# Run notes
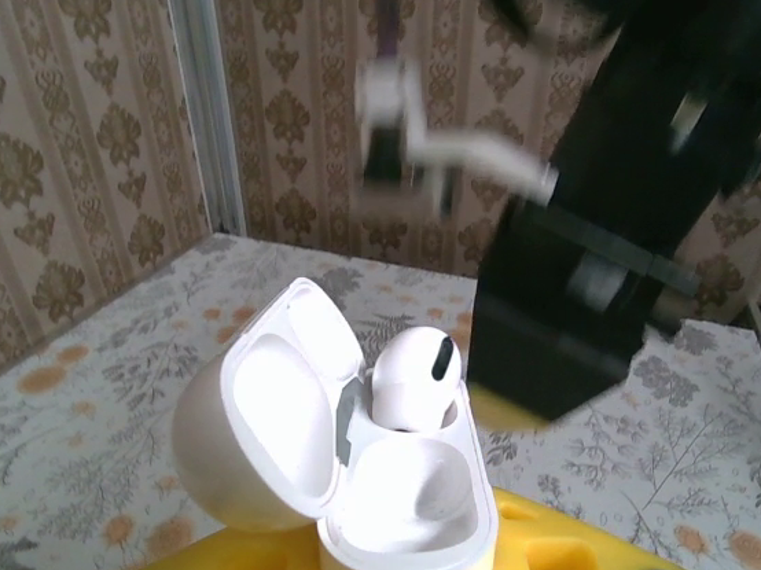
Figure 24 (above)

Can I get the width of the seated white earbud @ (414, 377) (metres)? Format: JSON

{"estimate_m": 0.016}

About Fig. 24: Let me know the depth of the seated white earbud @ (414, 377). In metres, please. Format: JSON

{"estimate_m": 0.085}

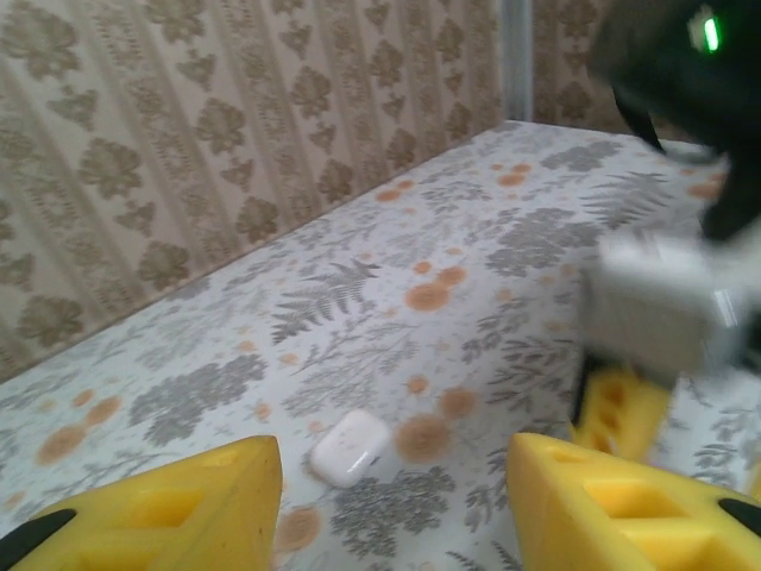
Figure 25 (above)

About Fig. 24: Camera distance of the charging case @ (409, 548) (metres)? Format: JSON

{"estimate_m": 0.061}

